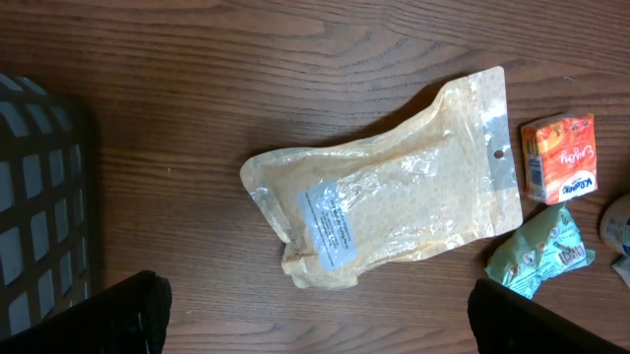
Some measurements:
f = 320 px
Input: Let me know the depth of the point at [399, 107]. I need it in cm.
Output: Approx. 28.2 centimetres.
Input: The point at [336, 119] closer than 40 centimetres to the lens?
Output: Yes.
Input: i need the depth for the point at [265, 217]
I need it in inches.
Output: Approx. 11.5 inches.
